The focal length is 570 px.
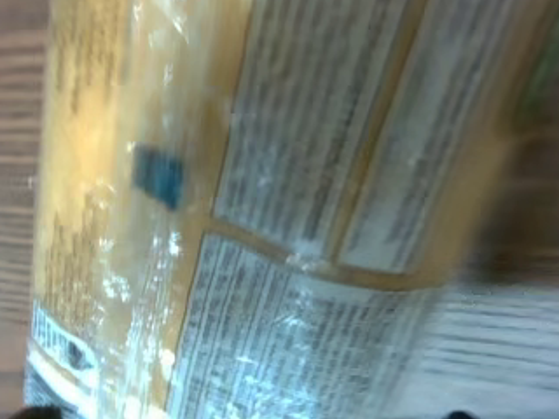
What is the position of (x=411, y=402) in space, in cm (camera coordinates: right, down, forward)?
(3.0, 4.4, 12.8)

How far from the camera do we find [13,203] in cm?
14.6

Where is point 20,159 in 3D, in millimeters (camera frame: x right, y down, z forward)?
(-66, -13, 141)

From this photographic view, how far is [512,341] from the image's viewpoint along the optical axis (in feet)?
0.381

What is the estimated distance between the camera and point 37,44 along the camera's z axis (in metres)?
0.128

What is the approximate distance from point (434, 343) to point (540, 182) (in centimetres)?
4.0

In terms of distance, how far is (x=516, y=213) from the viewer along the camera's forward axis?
0.353ft

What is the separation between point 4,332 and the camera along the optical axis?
6.47 inches

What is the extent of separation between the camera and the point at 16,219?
14.8 centimetres

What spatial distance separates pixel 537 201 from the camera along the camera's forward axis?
10.6 centimetres

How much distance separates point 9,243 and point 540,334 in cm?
13.2

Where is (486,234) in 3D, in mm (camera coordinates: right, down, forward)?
(40, 5, 111)

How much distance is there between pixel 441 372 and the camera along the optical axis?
123 millimetres

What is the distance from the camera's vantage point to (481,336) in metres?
0.118
